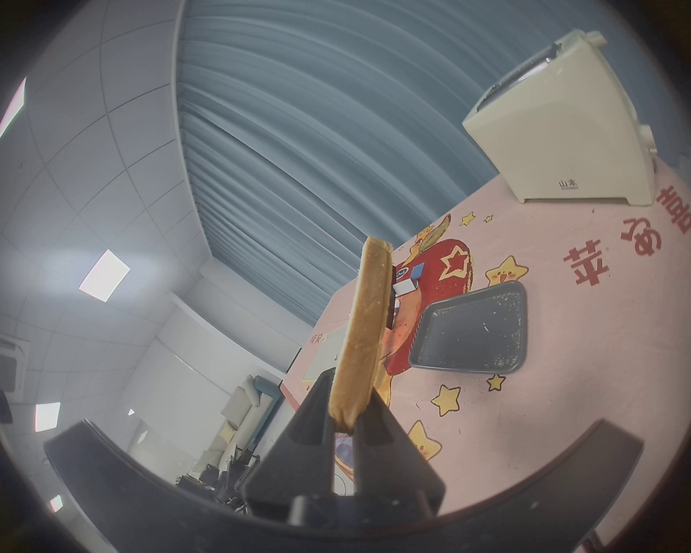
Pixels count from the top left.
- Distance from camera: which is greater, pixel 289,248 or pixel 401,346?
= pixel 289,248
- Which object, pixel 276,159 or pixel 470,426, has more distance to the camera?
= pixel 276,159
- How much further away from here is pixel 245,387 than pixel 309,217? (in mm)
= 1354
